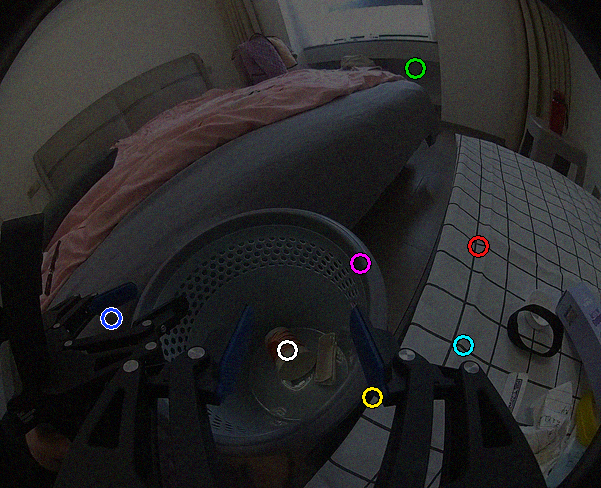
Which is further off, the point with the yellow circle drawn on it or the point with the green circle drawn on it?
point with the green circle drawn on it

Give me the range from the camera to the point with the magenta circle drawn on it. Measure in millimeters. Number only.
195

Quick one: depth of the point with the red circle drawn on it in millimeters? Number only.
187

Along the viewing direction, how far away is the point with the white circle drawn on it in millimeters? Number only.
341

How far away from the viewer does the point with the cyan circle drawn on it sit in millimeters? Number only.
133

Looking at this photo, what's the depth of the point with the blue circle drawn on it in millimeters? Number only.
234

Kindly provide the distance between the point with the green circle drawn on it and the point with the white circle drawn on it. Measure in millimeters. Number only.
2393

